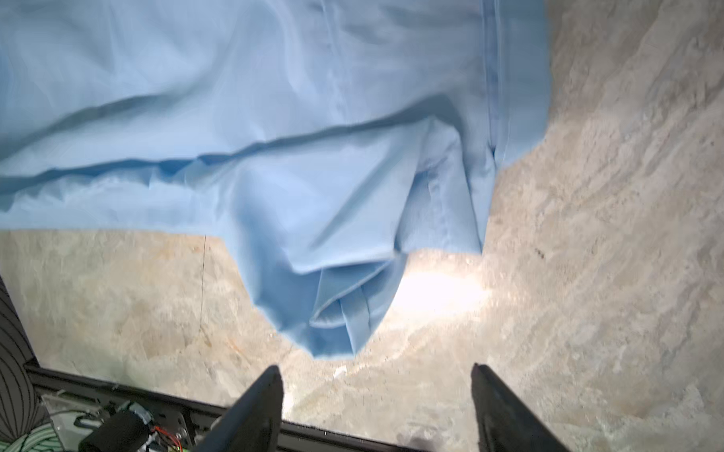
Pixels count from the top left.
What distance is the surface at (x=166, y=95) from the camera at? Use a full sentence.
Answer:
From the viewpoint of this photo, the surface at (x=166, y=95) is 230mm away.
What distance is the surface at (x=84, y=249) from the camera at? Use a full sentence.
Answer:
From the viewpoint of this photo, the surface at (x=84, y=249) is 395mm away.
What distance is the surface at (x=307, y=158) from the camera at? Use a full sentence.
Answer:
From the viewpoint of this photo, the surface at (x=307, y=158) is 199mm away.
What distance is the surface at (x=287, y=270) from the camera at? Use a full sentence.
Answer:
From the viewpoint of this photo, the surface at (x=287, y=270) is 235mm away.
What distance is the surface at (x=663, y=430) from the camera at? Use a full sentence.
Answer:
From the viewpoint of this photo, the surface at (x=663, y=430) is 204mm away.
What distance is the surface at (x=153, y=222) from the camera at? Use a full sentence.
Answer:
From the viewpoint of this photo, the surface at (x=153, y=222) is 278mm away.
